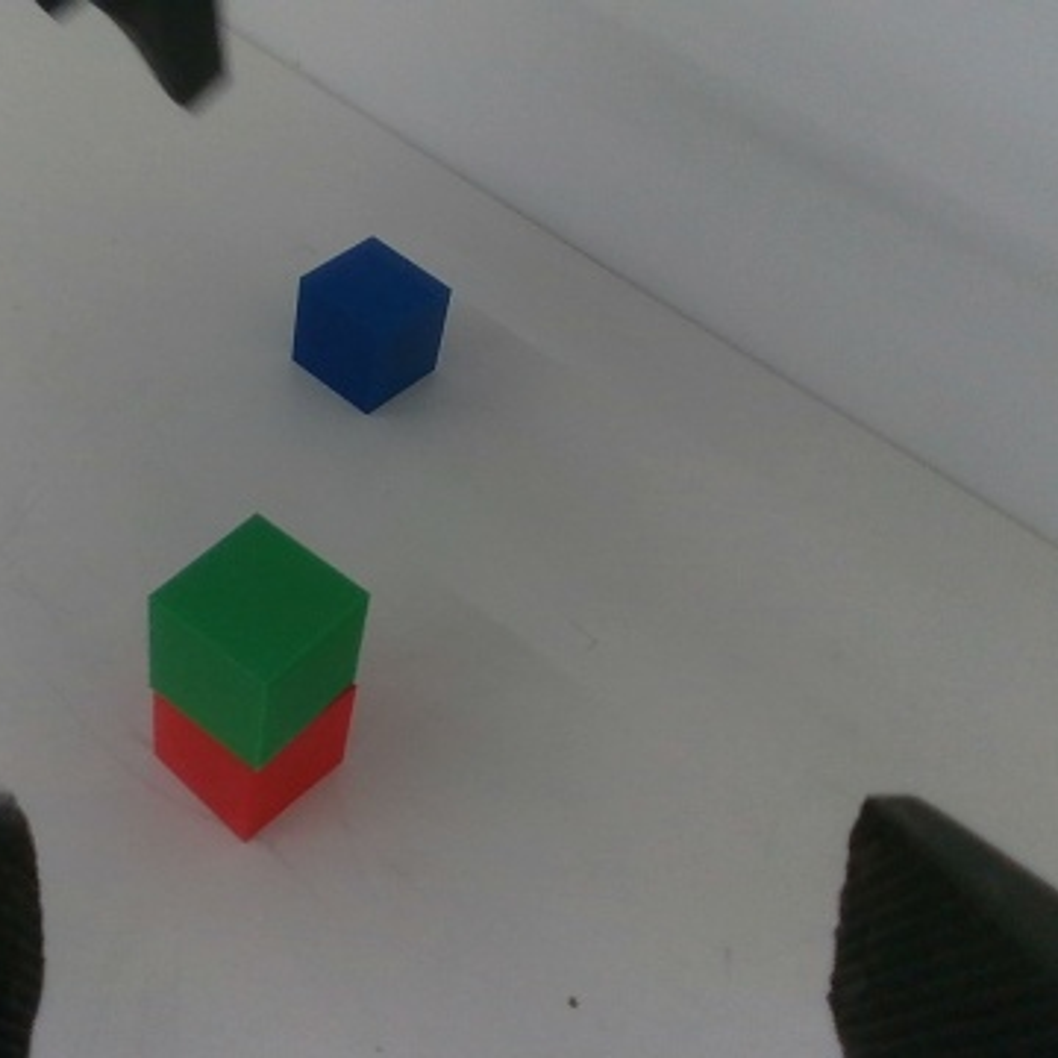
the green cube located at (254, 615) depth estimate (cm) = 41.7
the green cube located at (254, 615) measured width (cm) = 6.7
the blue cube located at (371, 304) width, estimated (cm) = 7.6
